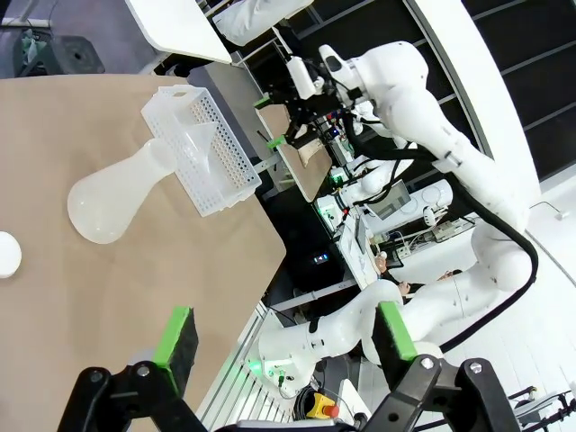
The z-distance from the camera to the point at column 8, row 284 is 266 millimetres.
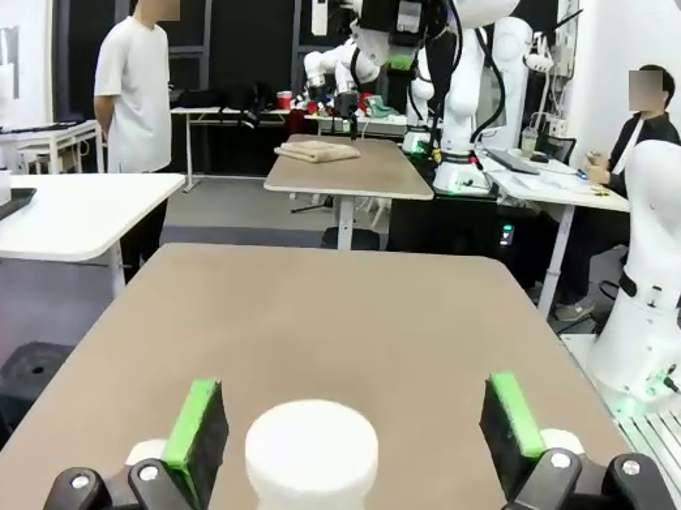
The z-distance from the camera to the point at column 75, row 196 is 1066 millimetres.
